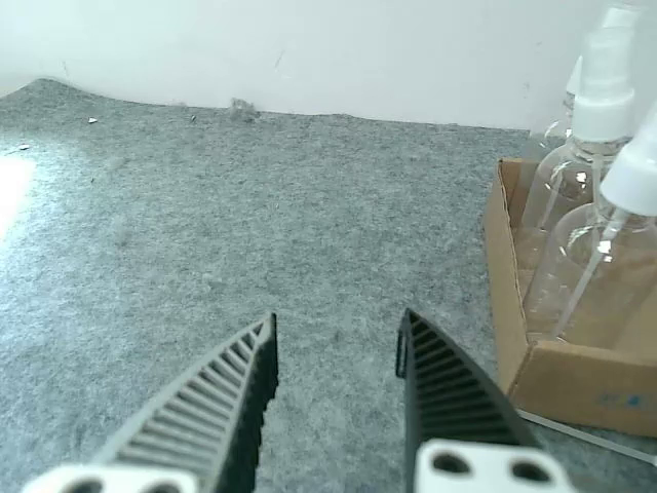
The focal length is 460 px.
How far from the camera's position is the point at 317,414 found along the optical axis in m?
0.25

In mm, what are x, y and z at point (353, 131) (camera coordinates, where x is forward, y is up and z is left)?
(514, 132, -30)

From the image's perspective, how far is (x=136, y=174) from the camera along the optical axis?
18.08 inches

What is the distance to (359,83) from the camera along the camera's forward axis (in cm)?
55.6

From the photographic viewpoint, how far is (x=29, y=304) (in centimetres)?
33.8

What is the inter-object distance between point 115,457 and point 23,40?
72.2 centimetres

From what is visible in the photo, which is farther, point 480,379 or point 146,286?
point 146,286

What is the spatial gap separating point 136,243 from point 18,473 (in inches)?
7.40

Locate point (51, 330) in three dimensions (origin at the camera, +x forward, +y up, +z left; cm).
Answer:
(32.0, -5.5, 19.0)

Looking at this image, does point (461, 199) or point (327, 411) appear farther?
point (461, 199)

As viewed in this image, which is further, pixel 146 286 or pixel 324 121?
pixel 324 121

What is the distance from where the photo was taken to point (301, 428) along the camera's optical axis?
0.25 m

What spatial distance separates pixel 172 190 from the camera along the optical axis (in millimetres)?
437

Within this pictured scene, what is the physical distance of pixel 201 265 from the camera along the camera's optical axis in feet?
1.19

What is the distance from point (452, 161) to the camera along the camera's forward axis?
47.2 cm

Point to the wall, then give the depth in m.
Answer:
(307, 40), 0.535 m

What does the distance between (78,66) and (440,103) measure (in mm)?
481

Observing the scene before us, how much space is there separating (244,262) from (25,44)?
511 mm
